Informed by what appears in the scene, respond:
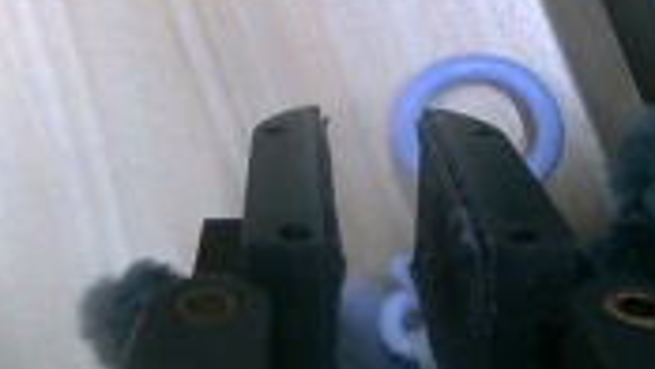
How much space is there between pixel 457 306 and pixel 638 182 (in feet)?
0.076

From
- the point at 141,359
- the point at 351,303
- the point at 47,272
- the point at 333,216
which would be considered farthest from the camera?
the point at 47,272

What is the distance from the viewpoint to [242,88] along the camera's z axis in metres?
0.148

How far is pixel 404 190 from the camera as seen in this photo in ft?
0.475

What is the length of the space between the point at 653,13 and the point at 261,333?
9.4 centimetres

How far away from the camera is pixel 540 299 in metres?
0.075

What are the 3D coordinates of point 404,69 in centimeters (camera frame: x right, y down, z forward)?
(1.4, -2.0, 14.4)

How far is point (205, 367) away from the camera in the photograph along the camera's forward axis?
0.065 metres

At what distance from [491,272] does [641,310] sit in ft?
0.043

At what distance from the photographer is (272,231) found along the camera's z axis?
0.079 metres

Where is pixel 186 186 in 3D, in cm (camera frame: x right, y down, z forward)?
(-2.6, 0.0, 15.0)

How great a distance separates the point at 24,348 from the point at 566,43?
4.46 inches

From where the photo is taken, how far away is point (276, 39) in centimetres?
14.7

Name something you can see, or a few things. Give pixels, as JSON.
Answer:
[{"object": "pale blue ring", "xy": [479, 107]}]

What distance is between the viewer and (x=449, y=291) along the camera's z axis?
0.287 ft

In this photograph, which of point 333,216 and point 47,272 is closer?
point 333,216

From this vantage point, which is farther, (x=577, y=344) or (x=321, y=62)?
(x=321, y=62)

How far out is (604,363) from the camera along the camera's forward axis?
0.065m
